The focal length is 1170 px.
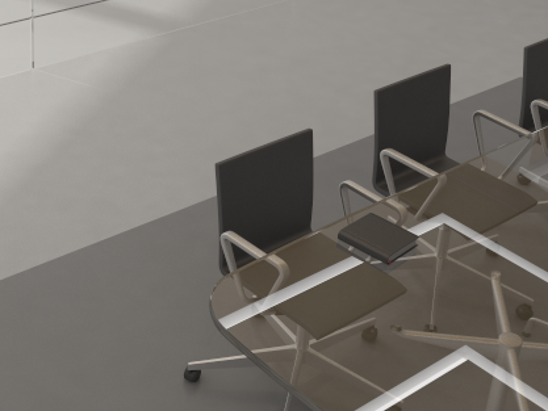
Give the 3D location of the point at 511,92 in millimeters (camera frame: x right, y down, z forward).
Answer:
(1256, -599, 6181)

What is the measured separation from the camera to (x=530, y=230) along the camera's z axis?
362 cm

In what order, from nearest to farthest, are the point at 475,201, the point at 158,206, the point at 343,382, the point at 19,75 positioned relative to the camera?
the point at 343,382, the point at 475,201, the point at 158,206, the point at 19,75

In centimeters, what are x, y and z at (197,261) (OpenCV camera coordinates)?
(-30, 22, 459)

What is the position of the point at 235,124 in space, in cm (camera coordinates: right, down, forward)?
(-19, -39, 562)

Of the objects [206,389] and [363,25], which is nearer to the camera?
[206,389]

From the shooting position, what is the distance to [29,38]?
5.85 metres

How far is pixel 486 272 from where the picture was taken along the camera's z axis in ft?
11.2

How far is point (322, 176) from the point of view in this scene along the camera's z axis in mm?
5248

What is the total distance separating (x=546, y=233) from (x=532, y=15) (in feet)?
12.7

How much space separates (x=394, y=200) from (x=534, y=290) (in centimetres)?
57

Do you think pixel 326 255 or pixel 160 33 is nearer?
pixel 326 255

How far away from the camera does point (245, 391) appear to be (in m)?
3.96

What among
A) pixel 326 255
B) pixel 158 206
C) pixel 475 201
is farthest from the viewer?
pixel 158 206

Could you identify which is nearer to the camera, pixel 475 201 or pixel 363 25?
pixel 475 201

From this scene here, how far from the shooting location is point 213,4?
6649 mm

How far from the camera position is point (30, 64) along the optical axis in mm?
5931

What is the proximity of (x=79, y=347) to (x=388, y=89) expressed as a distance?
1.43 m

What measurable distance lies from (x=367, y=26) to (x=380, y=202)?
3303 mm

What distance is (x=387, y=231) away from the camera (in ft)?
11.4

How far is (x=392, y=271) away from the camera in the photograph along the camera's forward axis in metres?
3.37

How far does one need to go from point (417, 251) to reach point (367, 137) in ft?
7.20

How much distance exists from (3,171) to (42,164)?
0.18 meters
